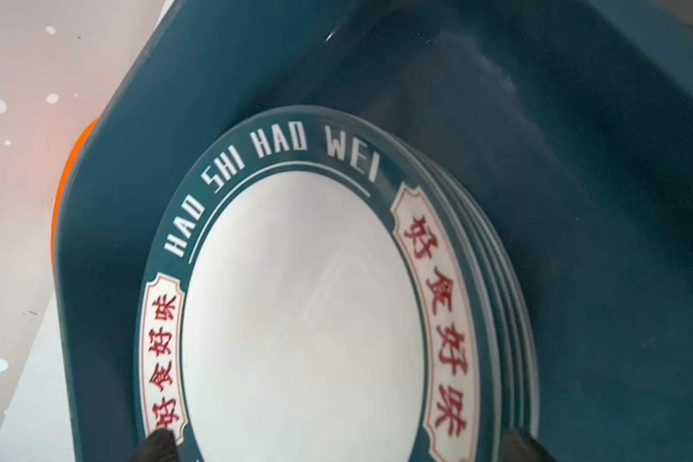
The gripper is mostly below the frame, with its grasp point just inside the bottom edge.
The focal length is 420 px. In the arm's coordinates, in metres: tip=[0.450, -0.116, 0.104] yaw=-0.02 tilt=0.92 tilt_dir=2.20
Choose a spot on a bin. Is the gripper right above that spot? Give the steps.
Bin: at (677, 296)
Where the gripper would land: (415, 414)
Offset right in the image ~ 0.066 m
Offset up in the image ~ 0.031 m
Image right, in the arm's axes = (cos(yaw), sin(yaw)) = (cos(-0.02), sin(-0.02)) = (1.000, -0.020)
Image up, in the arm's axes = (-sin(yaw), cos(yaw)) = (0.020, 1.000)
Move = offset right * image right + offset up * image up = 0.066 * (1.000, -0.020) + 0.031 * (0.020, 1.000) = (0.067, 0.030) m
Goal = tip + move = (0.450, -0.116) + (0.067, 0.030) = (0.517, -0.086) m
Length of the move = sqrt(0.067**2 + 0.030**2) = 0.073 m
Lined up (within 0.02 m)? 0.073 >= 0.02, so no
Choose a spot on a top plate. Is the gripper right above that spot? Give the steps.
Top plate: at (300, 335)
Where the gripper would land: (415, 414)
Offset right in the image ~ -0.051 m
Offset up in the image ~ 0.019 m
Image right, in the arm's axes = (cos(yaw), sin(yaw)) = (cos(-0.02), sin(-0.02)) = (1.000, -0.020)
Image up, in the arm's axes = (-sin(yaw), cos(yaw)) = (0.020, 1.000)
Move = offset right * image right + offset up * image up = -0.051 * (1.000, -0.020) + 0.019 * (0.020, 1.000) = (-0.051, 0.020) m
Goal = tip + move = (0.450, -0.116) + (-0.051, 0.020) = (0.399, -0.096) m
Length of the move = sqrt((-0.051)**2 + 0.020**2) = 0.055 m
Lined up (within 0.02 m)? 0.055 >= 0.02, so no
